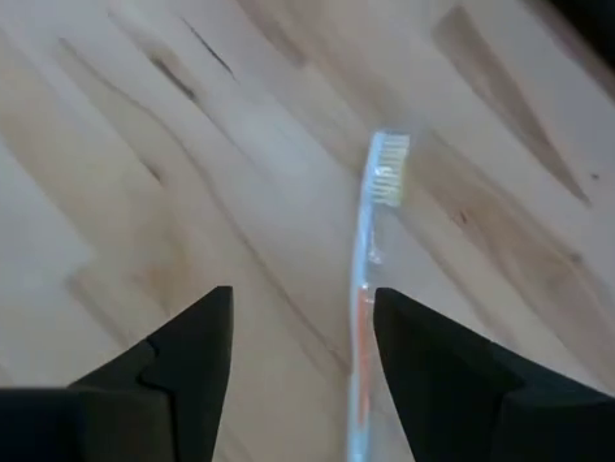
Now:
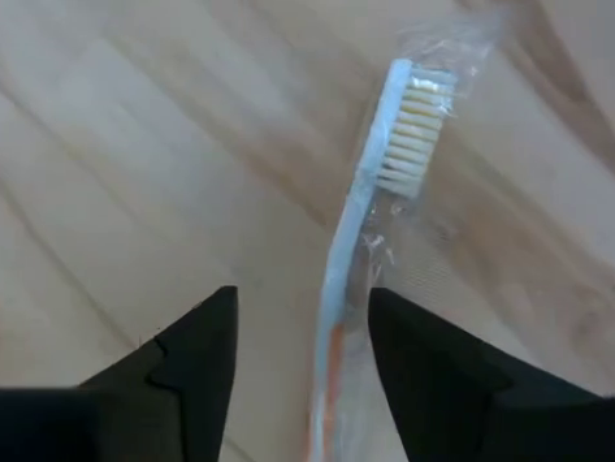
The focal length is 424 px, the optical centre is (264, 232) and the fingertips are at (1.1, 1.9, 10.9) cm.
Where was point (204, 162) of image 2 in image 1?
[323, 167]
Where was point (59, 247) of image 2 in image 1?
[234, 215]
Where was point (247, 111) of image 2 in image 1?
[348, 140]
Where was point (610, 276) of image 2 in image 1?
[568, 249]
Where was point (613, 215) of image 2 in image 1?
[566, 211]
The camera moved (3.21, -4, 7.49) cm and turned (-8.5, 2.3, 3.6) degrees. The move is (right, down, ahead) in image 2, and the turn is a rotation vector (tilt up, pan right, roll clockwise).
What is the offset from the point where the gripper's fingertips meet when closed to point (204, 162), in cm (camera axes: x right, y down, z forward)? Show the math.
Match in image 1: (323, 167)
Lens distortion: small
With the camera's turn undone = (323, 167) rotated by (8.5, -2.3, -3.6) degrees = (301, 98)
Disparity in x = 301 - 204 = 97 px
Pixels from centre = 301 - 264 = 37 px
Depth = (focal length × move right - pixels from centre × move ahead) / disparity = (424 × 3.21 - 37 × 7.49) / 97 = (1361.04 - 277.13) / 97 = 1083.91 / 97 = 11.2 cm
Right of the camera = (x - centre x) × depth / focal length = (204 - 264) × 11.2 / 424 = -1.6 cm
Down from the camera = (y - centre y) × depth / focal length = (162 - 232) × 11.2 / 424 = -1.8 cm
From the fingertips = (right, down, depth) - fingertips = (-1.6, -1.8, 11.2) - (1.1, 1.9, 10.9) = (-2.7, -3.7, 0.3) cm
Between the fingers? no
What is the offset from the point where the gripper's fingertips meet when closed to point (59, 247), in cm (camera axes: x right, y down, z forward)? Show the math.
Match in image 1: (234, 215)
Lens distortion: small
With the camera's turn undone = (234, 215) rotated by (8.5, -2.3, -3.6) degrees = (213, 154)
Disparity in x = 213 - 59 = 154 px
Pixels from centre = 213 - 264 = -51 px
Depth = (focal length × move right - pixels from centre × move ahead) / disparity = (424 × 3.21 - (-51) × 7.49) / 154 = (1361.04 - (-381.99)) / 154 = 1743.03 / 154 = 11.3 cm
Right of the camera = (x - centre x) × depth / focal length = (59 - 264) × 11.3 / 424 = -5.5 cm
Down from the camera = (y - centre y) × depth / focal length = (247 - 232) × 11.3 / 424 = 0.4 cm
From the fingertips = (right, down, depth) - fingertips = (-5.5, 0.4, 11.3) - (1.1, 1.9, 10.9) = (-6.6, -1.5, 0.4) cm
Between the fingers? no
